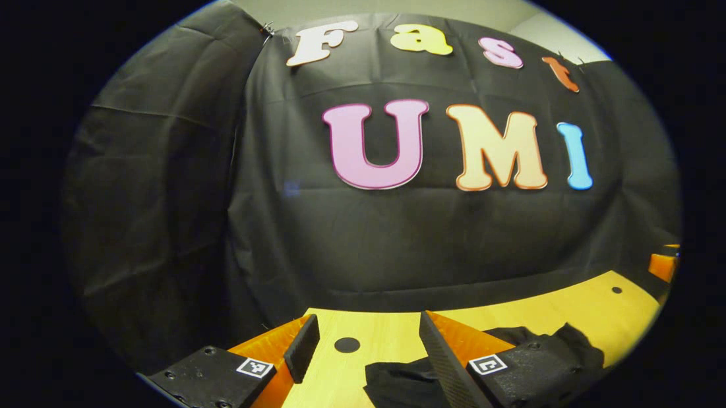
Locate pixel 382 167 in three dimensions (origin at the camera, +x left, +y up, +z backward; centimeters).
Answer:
(-5.4, 12.0, -58.4)

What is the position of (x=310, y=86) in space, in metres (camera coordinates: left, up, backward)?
(0.183, 0.472, -0.606)

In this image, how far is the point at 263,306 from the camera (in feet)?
2.01

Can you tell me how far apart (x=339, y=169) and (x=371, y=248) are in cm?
28.4

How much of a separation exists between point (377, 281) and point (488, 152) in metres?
0.56

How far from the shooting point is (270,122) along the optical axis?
2.127 feet

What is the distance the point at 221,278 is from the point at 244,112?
0.68 m

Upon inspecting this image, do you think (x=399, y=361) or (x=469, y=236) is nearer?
(x=399, y=361)

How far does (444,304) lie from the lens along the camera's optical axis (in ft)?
1.88

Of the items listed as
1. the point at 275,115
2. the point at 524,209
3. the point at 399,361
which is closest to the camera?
the point at 399,361

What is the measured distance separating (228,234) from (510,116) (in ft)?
3.33

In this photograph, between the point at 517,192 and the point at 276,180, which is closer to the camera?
the point at 517,192

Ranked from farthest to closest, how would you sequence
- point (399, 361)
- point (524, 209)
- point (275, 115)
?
point (275, 115)
point (524, 209)
point (399, 361)

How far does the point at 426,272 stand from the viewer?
1.894ft

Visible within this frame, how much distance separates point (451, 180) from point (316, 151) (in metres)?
0.41

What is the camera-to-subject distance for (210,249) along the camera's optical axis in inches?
19.06

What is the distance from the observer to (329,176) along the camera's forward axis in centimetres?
61.6

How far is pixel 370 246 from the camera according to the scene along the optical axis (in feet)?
1.98

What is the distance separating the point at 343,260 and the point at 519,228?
570 millimetres

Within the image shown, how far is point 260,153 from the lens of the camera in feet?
2.15

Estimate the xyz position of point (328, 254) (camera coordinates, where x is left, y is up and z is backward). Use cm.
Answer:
(10.8, -17.9, -63.0)

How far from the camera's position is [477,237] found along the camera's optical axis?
54.4 centimetres

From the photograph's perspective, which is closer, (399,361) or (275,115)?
(399,361)
